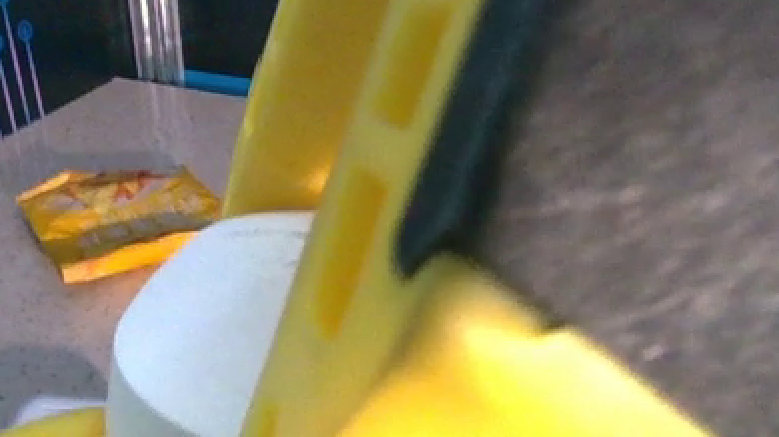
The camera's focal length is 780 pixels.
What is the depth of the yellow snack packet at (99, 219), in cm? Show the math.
Physical span ≈ 12.3 cm
Opposite edges: (37, 235), (210, 193)
Span in pixels = √((210 - 37)² + (235 - 193)²) = 178 px
Depth = focal length × physical span / span in pixels = 780 × 12.3 / 178 = 53.9 cm
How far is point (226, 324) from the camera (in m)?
0.081
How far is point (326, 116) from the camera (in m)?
0.104
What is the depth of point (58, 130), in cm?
72.5
